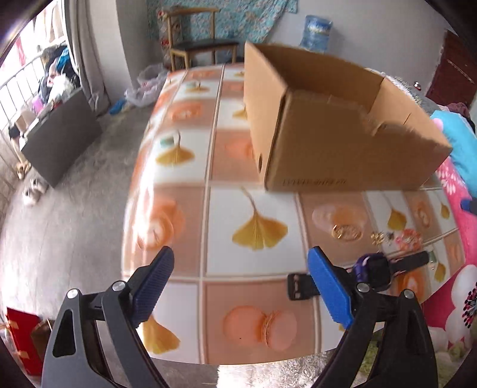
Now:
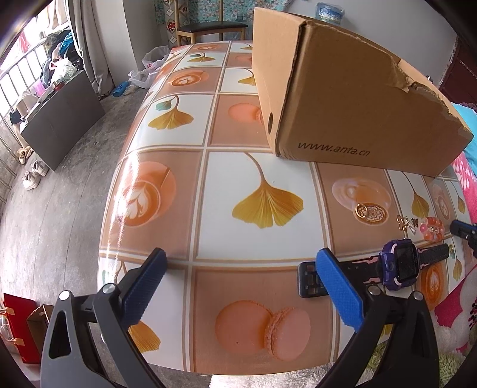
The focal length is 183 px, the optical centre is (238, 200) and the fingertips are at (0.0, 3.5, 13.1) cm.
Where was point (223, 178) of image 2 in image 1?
[223, 210]
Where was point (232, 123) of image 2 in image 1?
[228, 159]
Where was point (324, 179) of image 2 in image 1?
[305, 207]
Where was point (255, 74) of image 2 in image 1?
[247, 107]
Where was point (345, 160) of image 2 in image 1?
[324, 189]
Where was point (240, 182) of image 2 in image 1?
[237, 213]
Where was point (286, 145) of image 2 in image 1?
[273, 183]
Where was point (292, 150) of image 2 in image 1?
[278, 187]
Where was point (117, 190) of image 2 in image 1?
[134, 221]
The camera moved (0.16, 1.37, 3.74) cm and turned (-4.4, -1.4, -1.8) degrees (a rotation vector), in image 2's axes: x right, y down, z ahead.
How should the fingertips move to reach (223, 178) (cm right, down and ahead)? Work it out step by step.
In image 1: (223, 210)
Lens distortion: small
Corrected for the turn = (223, 210) rotated by (4.4, 1.4, 1.8) degrees = (227, 196)
Shift in y = 196 - 178 = 18 px
Pixels from centre = 196 - 200 = -4 px
Depth = (focal length * move down - pixels from centre * move ahead) / shift = (183 * 1.37 - (-4) * 3.74) / 18 = (250.71 - (-14.96)) / 18 = 265.67 / 18 = 14.8 cm
Right of the camera = (x - centre x) * depth / focal length = (223 - 238) * 14.8 / 183 = -1.2 cm
Down from the camera = (y - centre y) * depth / focal length = (178 - 200) * 14.8 / 183 = -1.8 cm
Offset = (right, down, depth) - fingertips = (-1.2, -1.8, 14.8) - (0.0, 3.5, 13.1) = (-1.2, -5.3, 1.7) cm
If I closed now, would that point be between the fingertips? no
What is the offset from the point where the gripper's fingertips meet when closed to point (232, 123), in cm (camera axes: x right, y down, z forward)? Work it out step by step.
In image 1: (228, 159)
Lens distortion: too large to triangulate
Estimated depth ~ 17.5 cm
Right of the camera ~ -0.7 cm
Down from the camera ~ -7.9 cm
Offset = (right, down, depth) - fingertips = (-0.7, -7.9, 17.5) - (0.0, 3.5, 13.1) = (-0.7, -11.4, 4.4) cm
If I closed now, would that point be between the fingertips? no
